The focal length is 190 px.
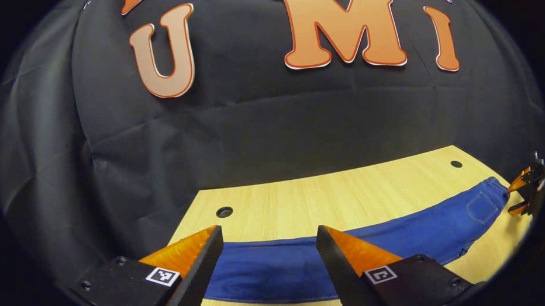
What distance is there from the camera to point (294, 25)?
0.335 m

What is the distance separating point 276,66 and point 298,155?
0.292m

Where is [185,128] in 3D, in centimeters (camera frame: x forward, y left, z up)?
(49.6, 25.1, 8.1)

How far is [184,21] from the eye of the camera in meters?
0.313

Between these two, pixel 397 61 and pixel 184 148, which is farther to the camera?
pixel 184 148

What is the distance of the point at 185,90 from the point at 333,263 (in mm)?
515

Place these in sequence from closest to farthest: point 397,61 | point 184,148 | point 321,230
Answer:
point 321,230, point 397,61, point 184,148

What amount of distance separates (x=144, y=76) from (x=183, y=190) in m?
0.463

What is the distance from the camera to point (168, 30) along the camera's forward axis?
328 millimetres

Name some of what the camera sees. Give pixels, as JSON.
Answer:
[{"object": "jeans", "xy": [303, 264]}]

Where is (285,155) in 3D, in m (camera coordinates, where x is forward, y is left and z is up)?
(0.556, -0.038, -0.009)

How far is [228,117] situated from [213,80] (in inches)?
4.76

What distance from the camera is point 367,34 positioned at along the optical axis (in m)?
0.331

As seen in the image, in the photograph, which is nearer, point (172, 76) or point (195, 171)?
point (172, 76)

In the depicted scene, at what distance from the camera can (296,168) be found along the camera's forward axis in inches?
22.96

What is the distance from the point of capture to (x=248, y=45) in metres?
0.372

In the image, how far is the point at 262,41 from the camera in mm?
365

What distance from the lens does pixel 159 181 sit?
57.4 centimetres
